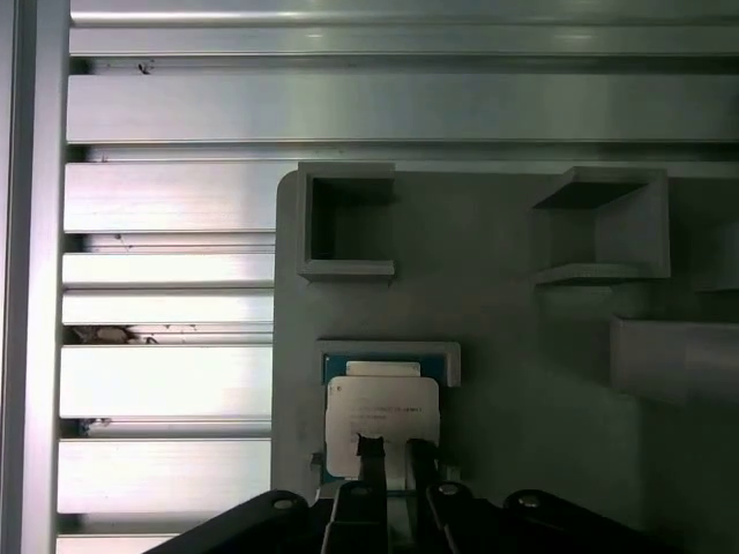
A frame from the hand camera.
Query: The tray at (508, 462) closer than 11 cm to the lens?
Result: no
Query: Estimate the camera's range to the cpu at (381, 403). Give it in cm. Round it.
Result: 17 cm
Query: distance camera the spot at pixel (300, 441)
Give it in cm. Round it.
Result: 19 cm
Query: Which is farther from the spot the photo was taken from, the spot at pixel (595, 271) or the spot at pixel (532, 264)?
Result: the spot at pixel (532, 264)
